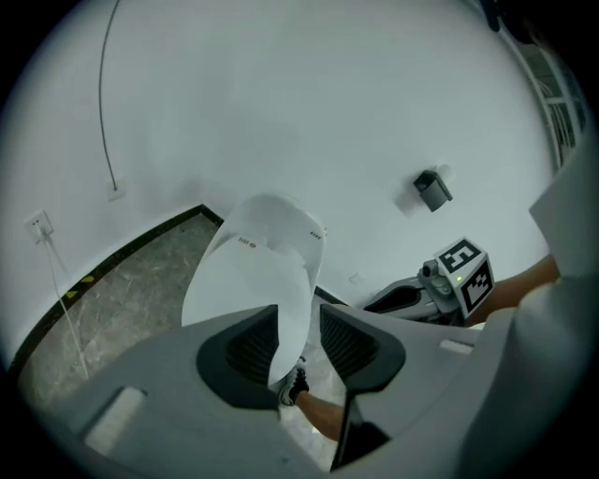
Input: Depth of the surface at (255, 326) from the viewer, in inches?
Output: Its depth is about 2.7 in.
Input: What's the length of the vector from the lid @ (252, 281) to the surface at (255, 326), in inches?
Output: About 15.0 in.
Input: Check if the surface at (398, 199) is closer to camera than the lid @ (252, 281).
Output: No
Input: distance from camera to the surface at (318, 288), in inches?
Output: I'd say 42.9 in.
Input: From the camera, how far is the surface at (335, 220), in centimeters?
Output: The surface at (335, 220) sits about 80.6 cm away.
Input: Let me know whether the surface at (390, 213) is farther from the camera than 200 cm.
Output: No
